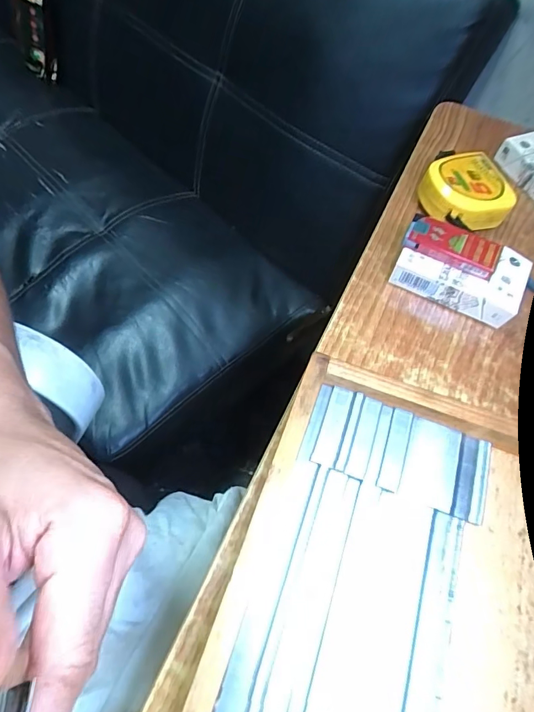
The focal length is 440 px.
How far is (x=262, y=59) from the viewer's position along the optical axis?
69.9 cm

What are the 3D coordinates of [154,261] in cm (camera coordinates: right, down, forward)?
(-20.0, -16.7, 78.7)

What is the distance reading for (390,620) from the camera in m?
0.229

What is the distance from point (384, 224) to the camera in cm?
37.2

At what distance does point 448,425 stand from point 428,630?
114mm

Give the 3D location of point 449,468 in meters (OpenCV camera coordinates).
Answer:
(0.110, 0.068, 0.268)

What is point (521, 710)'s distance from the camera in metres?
0.214

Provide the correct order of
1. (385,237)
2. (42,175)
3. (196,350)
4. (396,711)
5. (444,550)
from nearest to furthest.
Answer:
1. (396,711)
2. (444,550)
3. (385,237)
4. (196,350)
5. (42,175)

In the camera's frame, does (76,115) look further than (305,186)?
Yes

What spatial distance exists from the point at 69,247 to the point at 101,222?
73 millimetres

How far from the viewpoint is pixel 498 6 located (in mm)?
495

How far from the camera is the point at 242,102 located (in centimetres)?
73.3

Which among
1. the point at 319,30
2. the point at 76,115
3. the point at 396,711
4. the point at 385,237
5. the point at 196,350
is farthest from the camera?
the point at 76,115

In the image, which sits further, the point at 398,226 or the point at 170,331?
the point at 170,331

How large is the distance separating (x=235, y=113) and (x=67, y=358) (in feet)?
1.811

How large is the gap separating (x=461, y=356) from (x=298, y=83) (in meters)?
0.531

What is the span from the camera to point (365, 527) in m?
0.249

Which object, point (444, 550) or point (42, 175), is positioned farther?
point (42, 175)

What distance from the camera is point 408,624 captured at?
0.229 m

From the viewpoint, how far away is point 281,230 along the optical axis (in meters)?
0.776

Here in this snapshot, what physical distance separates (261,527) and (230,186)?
82.4cm

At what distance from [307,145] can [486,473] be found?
57.0 centimetres

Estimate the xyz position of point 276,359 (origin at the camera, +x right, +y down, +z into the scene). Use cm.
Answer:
(1.7, 0.6, 75.6)
